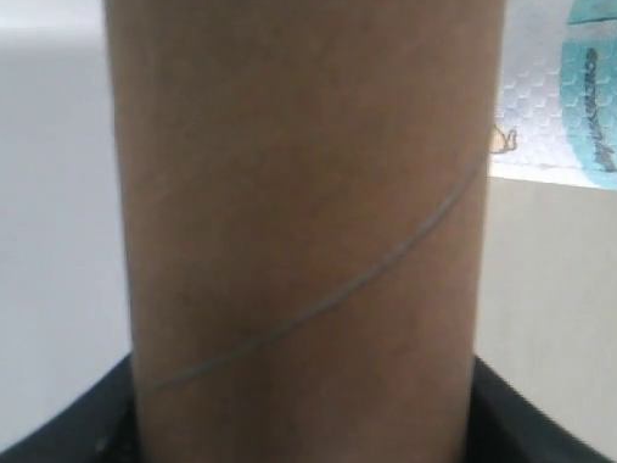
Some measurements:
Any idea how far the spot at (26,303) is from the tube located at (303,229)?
13.6 centimetres
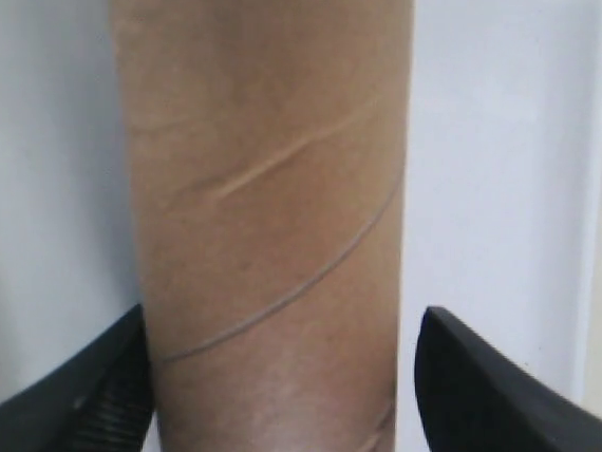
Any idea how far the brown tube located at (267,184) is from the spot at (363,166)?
1.7 centimetres
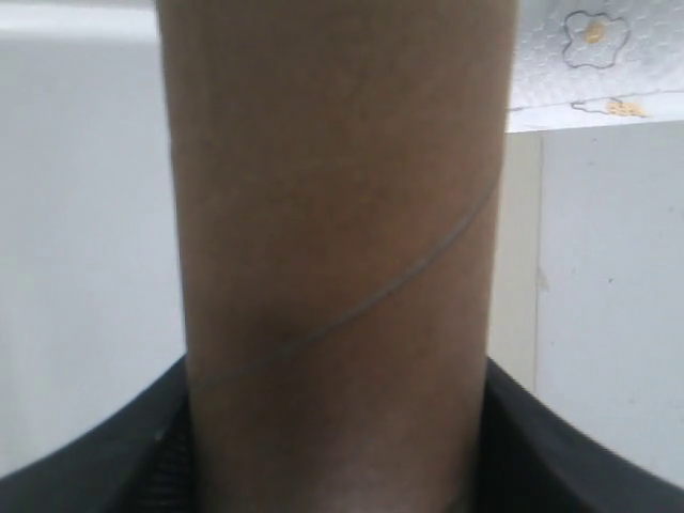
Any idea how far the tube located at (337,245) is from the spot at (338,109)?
1.7 centimetres
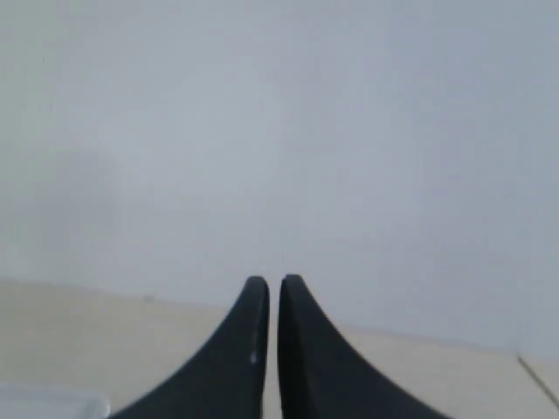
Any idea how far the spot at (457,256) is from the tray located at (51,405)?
56.9 centimetres
